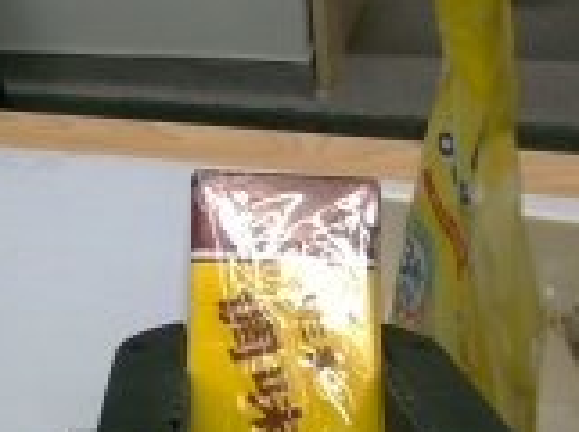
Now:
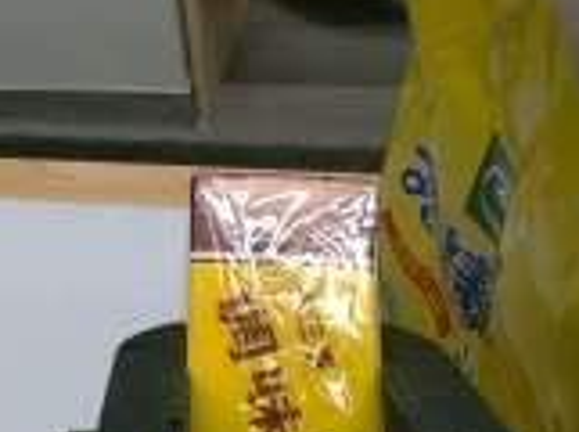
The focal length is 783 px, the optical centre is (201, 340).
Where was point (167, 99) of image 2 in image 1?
[287, 67]
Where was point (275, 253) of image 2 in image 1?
moved
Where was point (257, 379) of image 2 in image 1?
moved
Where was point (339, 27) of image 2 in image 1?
out of view
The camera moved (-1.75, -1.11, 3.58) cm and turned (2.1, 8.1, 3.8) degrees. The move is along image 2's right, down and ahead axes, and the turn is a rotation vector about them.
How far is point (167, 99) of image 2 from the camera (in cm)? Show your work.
Match in image 1: (287, 67)
Lens distortion: small
Corrected for the turn = (287, 67) rotated by (-2.1, -8.1, -3.8) degrees = (159, 98)
Disparity in x = 159 - 167 = -8 px, too small to triangulate
Estimated depth ≈ 152.0 cm
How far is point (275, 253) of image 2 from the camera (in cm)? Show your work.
Match in image 1: it moved, so can't triangulate
Estimated depth ≈ 10.4 cm
